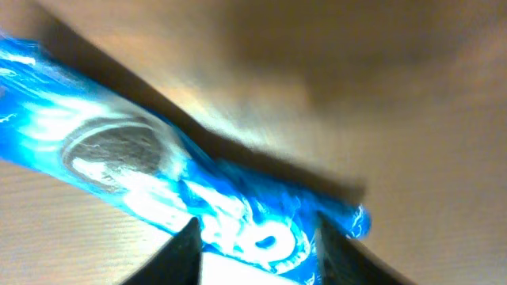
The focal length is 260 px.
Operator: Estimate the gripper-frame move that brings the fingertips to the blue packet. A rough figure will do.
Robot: left 7 cm; up 3 cm; forward 3 cm
